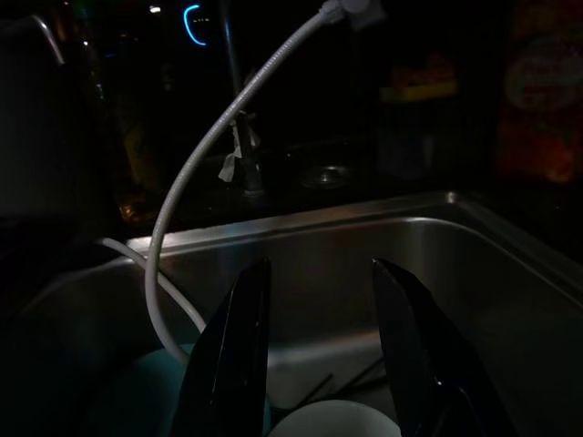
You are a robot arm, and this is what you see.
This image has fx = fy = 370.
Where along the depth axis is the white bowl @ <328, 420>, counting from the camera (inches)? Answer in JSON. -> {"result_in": 15}
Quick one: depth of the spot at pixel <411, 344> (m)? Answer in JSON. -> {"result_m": 0.08}
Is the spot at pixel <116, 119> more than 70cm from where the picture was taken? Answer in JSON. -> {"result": false}
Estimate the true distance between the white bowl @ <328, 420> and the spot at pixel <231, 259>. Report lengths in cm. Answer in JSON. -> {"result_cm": 21}
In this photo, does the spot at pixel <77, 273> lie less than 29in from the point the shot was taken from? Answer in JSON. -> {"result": true}
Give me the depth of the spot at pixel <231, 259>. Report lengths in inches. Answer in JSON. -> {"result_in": 18}
